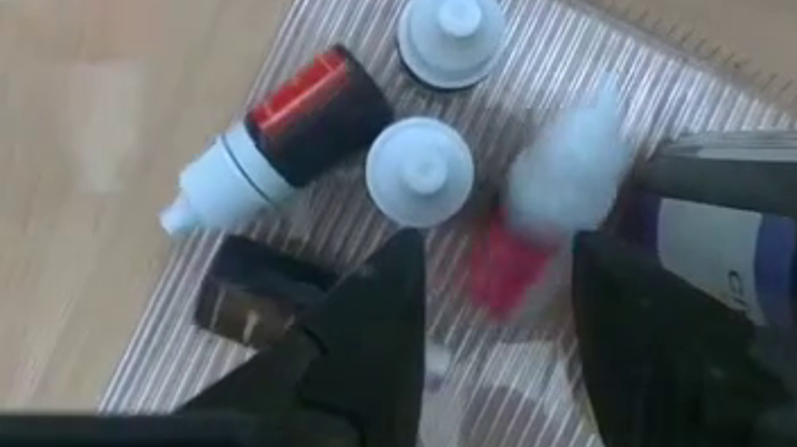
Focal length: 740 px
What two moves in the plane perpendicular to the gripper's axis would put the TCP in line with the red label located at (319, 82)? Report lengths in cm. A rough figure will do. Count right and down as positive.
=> -3, -2
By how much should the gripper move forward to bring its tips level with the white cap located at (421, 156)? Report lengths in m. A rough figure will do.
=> 0.01
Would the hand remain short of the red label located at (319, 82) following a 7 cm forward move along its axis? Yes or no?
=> no
